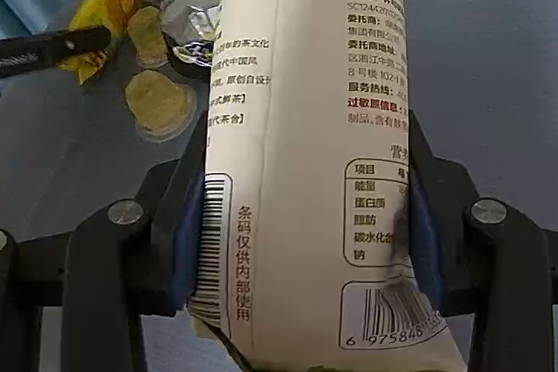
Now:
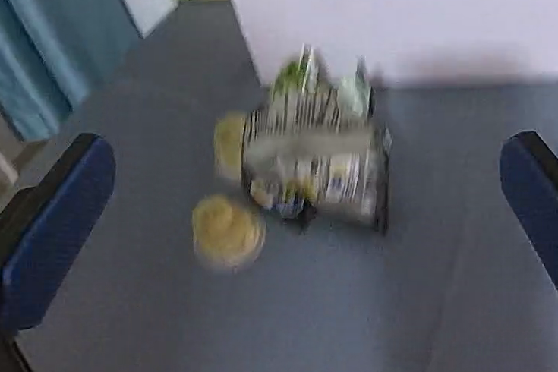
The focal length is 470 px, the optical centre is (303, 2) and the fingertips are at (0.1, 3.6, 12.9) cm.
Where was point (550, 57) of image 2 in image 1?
out of view
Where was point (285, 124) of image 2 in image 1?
out of view
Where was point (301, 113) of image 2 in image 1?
out of view
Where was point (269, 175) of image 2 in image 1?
[187, 37]
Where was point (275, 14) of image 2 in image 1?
out of view
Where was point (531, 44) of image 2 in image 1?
out of view
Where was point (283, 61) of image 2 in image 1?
out of view
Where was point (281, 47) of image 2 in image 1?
out of view
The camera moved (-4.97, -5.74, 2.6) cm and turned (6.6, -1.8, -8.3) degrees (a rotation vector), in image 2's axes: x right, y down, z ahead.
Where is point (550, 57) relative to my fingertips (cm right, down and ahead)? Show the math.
In image 1: out of view, so can't triangulate
Depth by eye ≈ 30.5 cm
Right of the camera ≈ 17.9 cm
Down from the camera ≈ 4.0 cm
Offset = (right, down, depth) − fingertips = (17.9, 4.0, 30.5) − (0.1, 3.6, 12.9) = (17.8, 0.4, 17.6) cm
Would closing now pinch that exact spot? no
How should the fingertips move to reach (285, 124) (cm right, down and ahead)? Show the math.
In image 1: out of view, so can't triangulate
Depth by eye ≈ 26.5 cm
Right of the camera = (x − centre x) × depth / focal length = (285 − 303) × 26.5 / 470 = -1.0 cm
Down from the camera = (y − centre y) × depth / focal length = (124 − 2) × 26.5 / 470 = 6.9 cm
Offset = (right, down, depth) − fingertips = (-1.0, 6.9, 26.5) − (0.1, 3.6, 12.9) = (-1.1, 3.3, 13.6) cm
Would closing now pinch that exact spot? no
